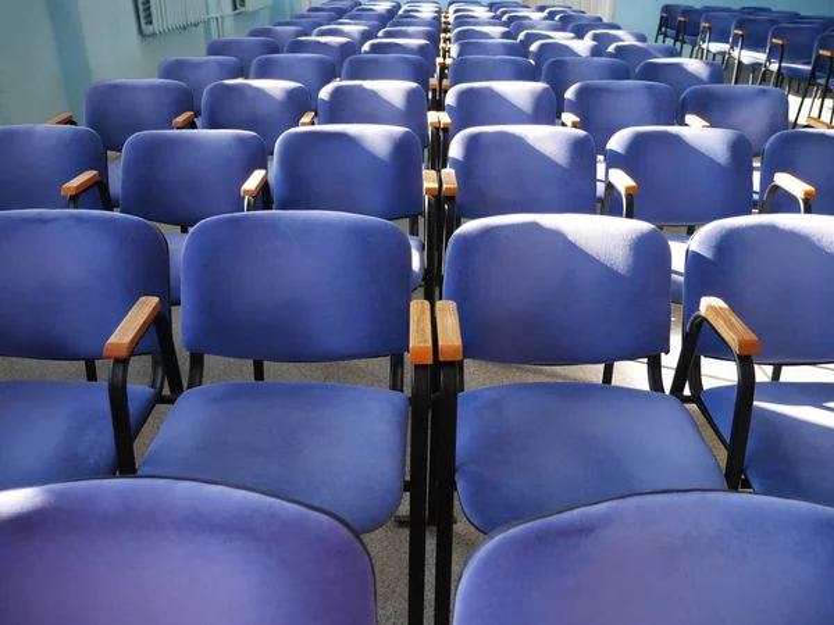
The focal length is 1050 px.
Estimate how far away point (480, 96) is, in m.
3.769
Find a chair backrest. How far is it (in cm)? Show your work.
Location: (296, 286)
Edges: (182, 286), (410, 286)
Span in pixels = 410 - 182 = 228 px
True span: about 48.1 cm
Depth = focal length * true span / span in pixels = 1050 * 48.1 / 228 = 221.5 cm
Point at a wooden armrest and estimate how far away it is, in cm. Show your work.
Location: (420, 334)
Edges: (420, 300), (421, 364)
Span in pixels = sqrt((421 - 420)^2 + (364 - 300)^2) = 64 px
True span: about 11.9 cm
Depth = focal length * true span / span in pixels = 1050 * 11.9 / 64 = 195.2 cm
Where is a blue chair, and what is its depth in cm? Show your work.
Location: (679, 181)
Edges: (606, 184), (752, 177)
Span in pixels = sqrt((752 - 606)^2 + (184 - 177)^2) = 146 px
True span: about 42.7 cm
Depth = focal length * true span / span in pixels = 1050 * 42.7 / 146 = 307.1 cm
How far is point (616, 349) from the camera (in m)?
2.232
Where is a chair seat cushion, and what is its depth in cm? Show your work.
Location: (292, 443)
Edges: (161, 427), (403, 457)
Span in pixels = sqrt((403 - 161)^2 + (457 - 427)^2) = 244 px
True span: about 47.5 cm
Depth = focal length * true span / span in pixels = 1050 * 47.5 / 244 = 204.4 cm
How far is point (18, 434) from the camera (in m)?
2.067
